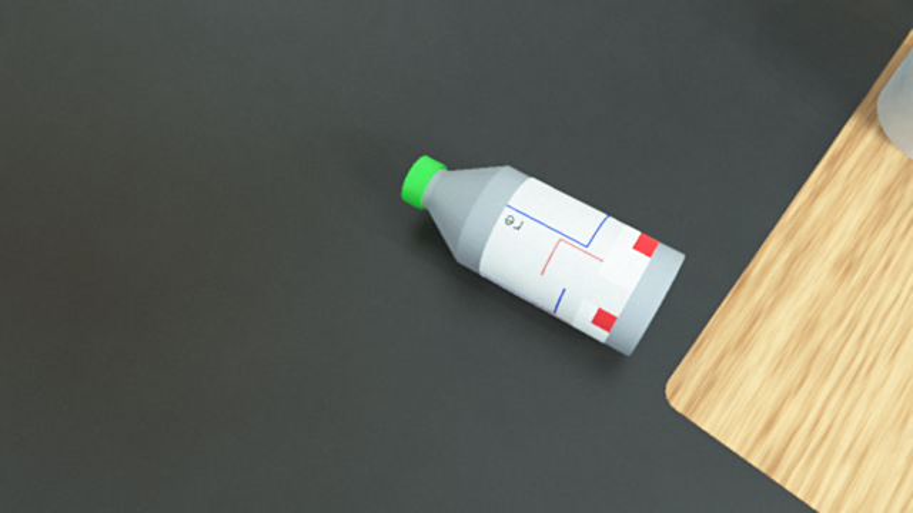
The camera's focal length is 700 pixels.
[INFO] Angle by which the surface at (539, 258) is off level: 39 deg
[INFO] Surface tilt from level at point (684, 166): 0 deg
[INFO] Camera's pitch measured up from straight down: 26 deg
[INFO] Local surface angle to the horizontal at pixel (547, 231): 13 deg
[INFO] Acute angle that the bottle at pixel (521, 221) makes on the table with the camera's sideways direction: 32 deg
